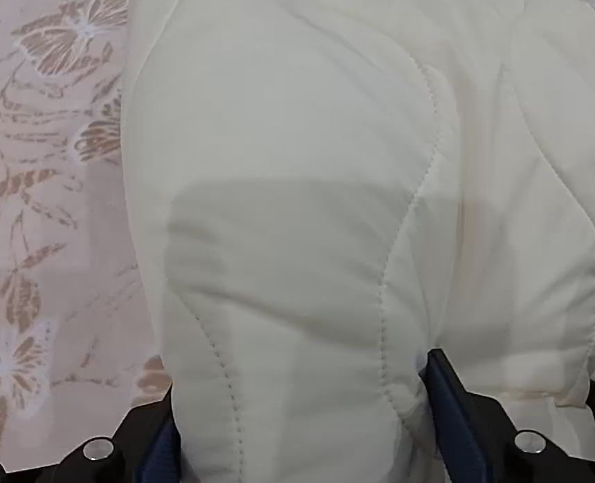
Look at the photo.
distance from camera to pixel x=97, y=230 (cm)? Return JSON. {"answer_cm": 23.2}
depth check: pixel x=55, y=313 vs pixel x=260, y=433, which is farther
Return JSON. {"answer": "pixel x=55, y=313"}
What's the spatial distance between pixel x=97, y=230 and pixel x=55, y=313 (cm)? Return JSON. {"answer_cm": 5.5}
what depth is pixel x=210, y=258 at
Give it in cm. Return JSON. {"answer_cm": 9.9}
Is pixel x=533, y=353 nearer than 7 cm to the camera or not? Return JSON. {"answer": false}
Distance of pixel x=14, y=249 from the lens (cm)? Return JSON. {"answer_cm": 22.0}
